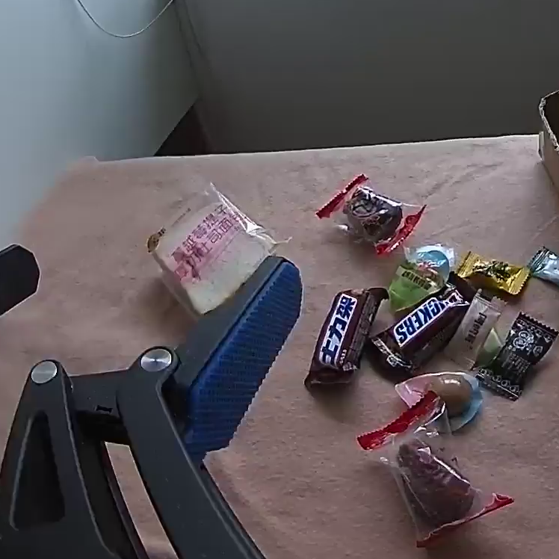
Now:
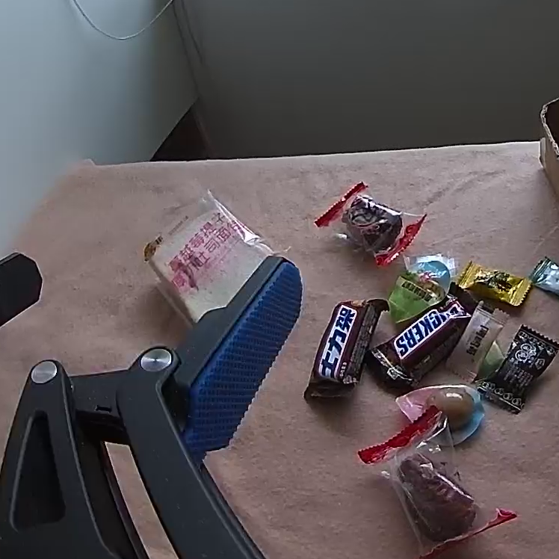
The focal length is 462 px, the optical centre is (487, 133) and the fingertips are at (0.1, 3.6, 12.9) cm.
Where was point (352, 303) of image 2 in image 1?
[352, 291]
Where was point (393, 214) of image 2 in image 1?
[393, 204]
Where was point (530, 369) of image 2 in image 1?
[528, 356]
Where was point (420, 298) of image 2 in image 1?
[419, 287]
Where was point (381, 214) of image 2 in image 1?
[381, 205]
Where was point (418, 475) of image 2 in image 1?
[415, 459]
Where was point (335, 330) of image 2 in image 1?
[335, 319]
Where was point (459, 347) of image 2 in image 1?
[458, 334]
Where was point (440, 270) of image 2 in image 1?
[439, 259]
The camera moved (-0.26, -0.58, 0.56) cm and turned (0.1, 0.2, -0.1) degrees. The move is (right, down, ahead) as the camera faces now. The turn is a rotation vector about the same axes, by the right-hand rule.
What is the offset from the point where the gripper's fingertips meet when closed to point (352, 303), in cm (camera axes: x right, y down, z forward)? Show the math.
In image 1: (352, 291)
Lens distortion: too large to triangulate
Depth ≈ 28.0 cm
Right of the camera ≈ -8.9 cm
Down from the camera ≈ 11.2 cm
From the fingertips = (right, down, depth) − fingertips = (-8.9, 11.2, 28.0) − (0.1, 3.6, 12.9) = (-9.0, 7.6, 15.1) cm
Between the fingers? no
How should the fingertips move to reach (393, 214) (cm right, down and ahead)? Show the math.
In image 1: (393, 204)
Lens distortion: small
Without the rotation = (393, 204) rotated by (-0.1, -0.2, 0.1) degrees = (391, 205)
Parallax in y = 205 − 214 = -9 px, too small to triangulate
Depth ≈ 33.8 cm
Right of the camera ≈ -7.0 cm
Down from the camera ≈ 6.1 cm
From the fingertips = (right, down, depth) − fingertips = (-7.0, 6.1, 33.8) − (0.1, 3.6, 12.9) = (-7.1, 2.5, 20.9) cm
Between the fingers? no
